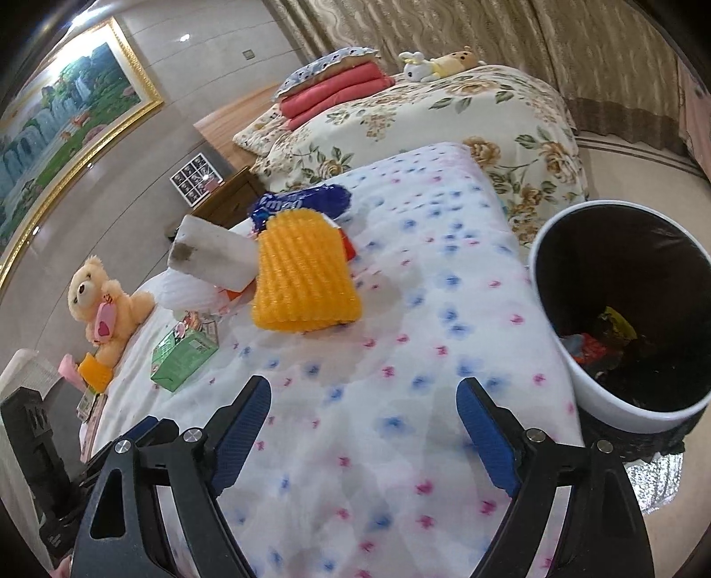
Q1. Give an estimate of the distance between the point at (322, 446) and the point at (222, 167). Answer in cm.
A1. That's roughly 172.2 centimetres.

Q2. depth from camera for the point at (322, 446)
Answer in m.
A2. I'd estimate 0.132 metres.

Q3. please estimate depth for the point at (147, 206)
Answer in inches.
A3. I'd estimate 45.4 inches.

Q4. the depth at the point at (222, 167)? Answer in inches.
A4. Estimated at 53.0 inches.

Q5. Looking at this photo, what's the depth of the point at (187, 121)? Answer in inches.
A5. It's 46.0 inches away.

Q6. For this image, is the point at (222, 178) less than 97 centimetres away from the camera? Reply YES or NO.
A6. NO.

